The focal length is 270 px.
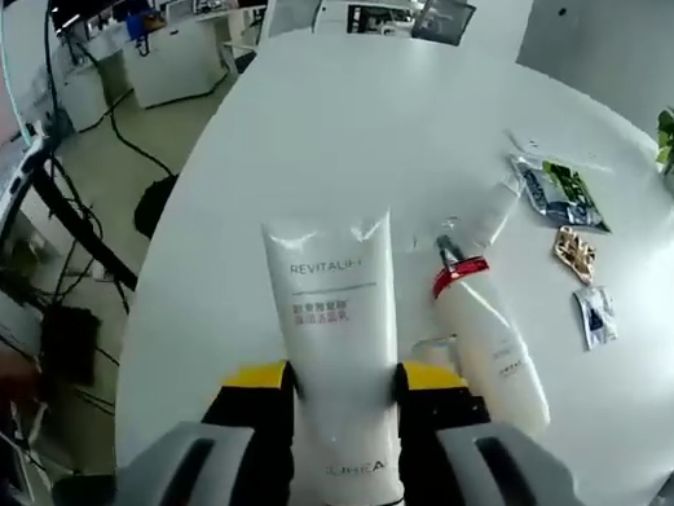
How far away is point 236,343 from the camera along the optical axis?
17.6cm

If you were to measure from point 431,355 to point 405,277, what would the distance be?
0.218ft

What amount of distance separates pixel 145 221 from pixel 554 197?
1.181 metres

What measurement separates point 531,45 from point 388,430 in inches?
152.07

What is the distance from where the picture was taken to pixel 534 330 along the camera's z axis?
6.88 inches

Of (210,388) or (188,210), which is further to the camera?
(188,210)

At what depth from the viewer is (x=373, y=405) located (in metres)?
0.101

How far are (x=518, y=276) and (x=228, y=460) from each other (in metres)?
0.243

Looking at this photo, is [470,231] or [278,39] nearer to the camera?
[470,231]

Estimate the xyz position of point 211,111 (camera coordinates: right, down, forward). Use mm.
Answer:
(-996, -1086, 1768)

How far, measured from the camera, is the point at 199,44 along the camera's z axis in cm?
145.1

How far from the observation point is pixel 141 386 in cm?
15.1

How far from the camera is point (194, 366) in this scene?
0.541 feet

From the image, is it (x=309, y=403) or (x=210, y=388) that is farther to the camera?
(x=210, y=388)

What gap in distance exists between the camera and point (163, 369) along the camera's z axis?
0.161m

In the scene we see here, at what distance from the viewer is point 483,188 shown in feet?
0.853

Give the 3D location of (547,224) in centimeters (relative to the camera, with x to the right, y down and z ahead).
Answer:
(23.2, -2.8, 23.4)

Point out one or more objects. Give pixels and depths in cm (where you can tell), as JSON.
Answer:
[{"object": "white Revitalift tube", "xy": [335, 356], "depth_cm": 9.8}, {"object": "red band", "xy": [461, 272]}, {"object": "white table", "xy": [355, 149], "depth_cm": 28.8}, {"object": "smaller white tube", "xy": [487, 216], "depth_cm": 20.5}]
